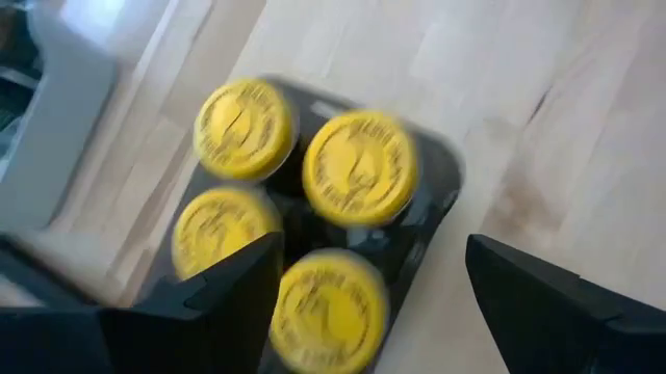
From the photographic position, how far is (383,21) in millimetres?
272

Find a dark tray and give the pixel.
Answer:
[442,182]

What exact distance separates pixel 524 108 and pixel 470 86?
41 millimetres

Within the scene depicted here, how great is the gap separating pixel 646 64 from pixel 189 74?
35.2cm

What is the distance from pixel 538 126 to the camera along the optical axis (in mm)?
239

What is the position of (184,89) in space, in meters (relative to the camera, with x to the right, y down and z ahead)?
(-0.134, -0.089, 0.297)

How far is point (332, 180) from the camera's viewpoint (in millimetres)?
145

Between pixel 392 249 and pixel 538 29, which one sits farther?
pixel 538 29

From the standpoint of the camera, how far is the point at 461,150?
0.810ft

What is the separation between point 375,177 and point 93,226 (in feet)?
0.92

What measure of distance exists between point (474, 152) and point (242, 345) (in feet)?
0.71

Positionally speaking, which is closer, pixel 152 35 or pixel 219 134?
pixel 219 134

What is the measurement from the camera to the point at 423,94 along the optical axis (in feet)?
0.84

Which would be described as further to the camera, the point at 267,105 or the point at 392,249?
the point at 392,249

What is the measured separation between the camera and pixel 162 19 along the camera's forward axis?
0.31 meters

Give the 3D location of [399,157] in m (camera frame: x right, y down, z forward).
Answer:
(0.026, -0.014, 0.138)

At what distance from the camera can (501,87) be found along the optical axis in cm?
24.7

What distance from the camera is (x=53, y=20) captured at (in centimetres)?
25.3
